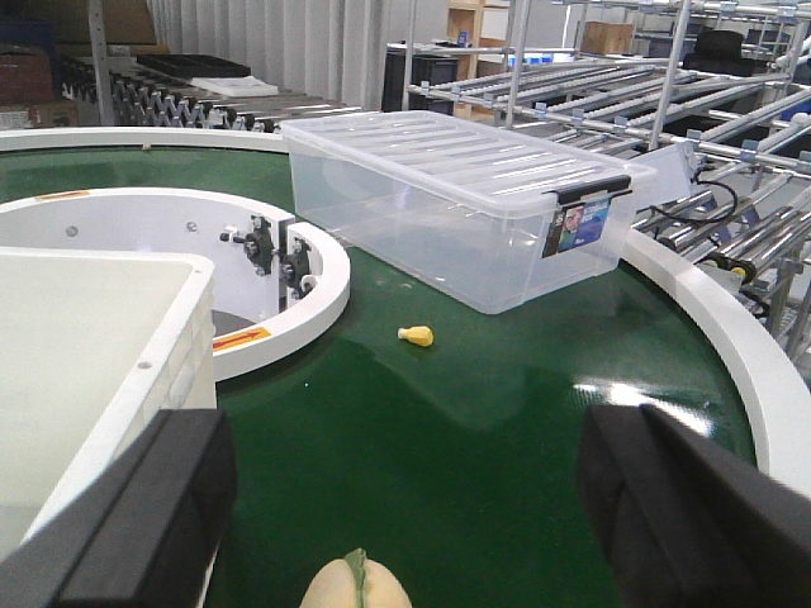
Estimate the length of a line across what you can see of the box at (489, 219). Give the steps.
True size ≈ 60.6 cm
Edges: (292, 168), (619, 253)
Apparent size = √((619 - 292)² + (253 - 168)²) = 338 px
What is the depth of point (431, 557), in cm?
48.6
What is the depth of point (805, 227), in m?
1.540
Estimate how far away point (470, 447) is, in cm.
60.9
